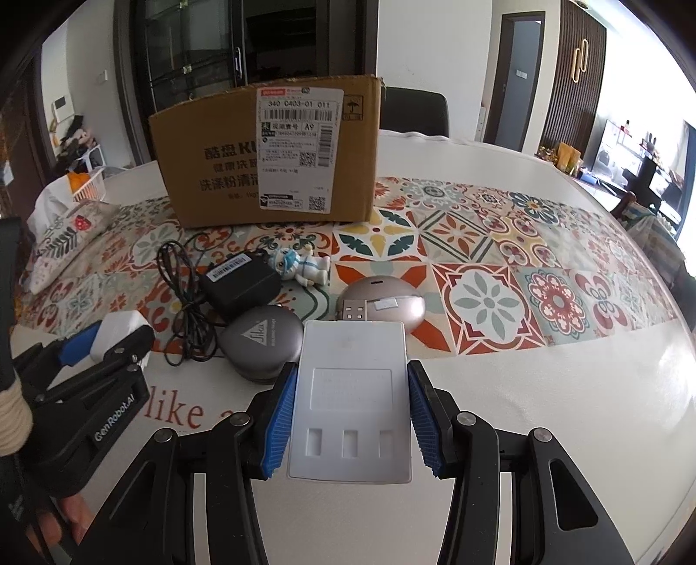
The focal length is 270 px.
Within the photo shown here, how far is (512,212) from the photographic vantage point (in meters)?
0.32

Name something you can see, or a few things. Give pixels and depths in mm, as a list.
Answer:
- white USB card reader [353,400]: 102 mm

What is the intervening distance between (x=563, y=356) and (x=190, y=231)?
416 millimetres

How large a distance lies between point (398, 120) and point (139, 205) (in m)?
0.71

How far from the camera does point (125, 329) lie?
13.2 centimetres

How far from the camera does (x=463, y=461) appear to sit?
0.194 ft

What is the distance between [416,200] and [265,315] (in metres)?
0.25

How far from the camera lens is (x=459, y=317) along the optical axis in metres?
0.20

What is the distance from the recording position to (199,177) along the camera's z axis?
0.22 meters

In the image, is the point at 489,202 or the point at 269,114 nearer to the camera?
the point at 269,114

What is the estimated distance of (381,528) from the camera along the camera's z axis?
10.8 cm

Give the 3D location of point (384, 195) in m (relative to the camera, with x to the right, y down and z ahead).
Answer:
(0.043, -0.134, 0.328)

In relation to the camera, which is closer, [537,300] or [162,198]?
[537,300]

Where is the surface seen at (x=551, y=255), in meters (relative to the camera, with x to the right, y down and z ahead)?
(0.248, -0.054, 0.263)

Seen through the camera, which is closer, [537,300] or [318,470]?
[318,470]

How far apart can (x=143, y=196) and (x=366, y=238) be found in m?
0.45

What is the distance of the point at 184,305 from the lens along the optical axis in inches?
6.87

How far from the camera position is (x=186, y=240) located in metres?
0.27
